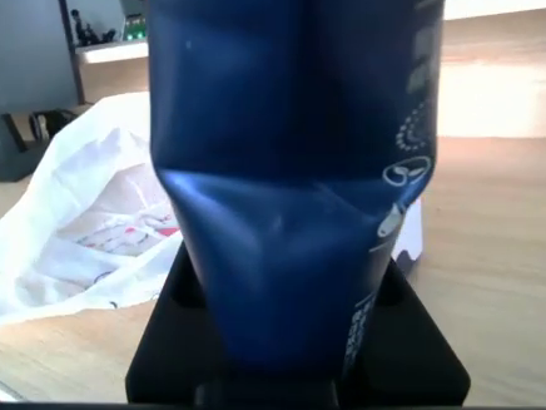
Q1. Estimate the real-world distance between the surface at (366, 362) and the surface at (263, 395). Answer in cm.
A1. 1.9 cm

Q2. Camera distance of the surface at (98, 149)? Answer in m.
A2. 0.530 m

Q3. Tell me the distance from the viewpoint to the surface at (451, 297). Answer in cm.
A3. 30.5 cm

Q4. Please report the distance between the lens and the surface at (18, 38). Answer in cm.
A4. 66.0 cm

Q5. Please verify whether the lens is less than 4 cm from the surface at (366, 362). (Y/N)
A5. N

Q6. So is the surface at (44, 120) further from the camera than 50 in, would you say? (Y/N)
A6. N

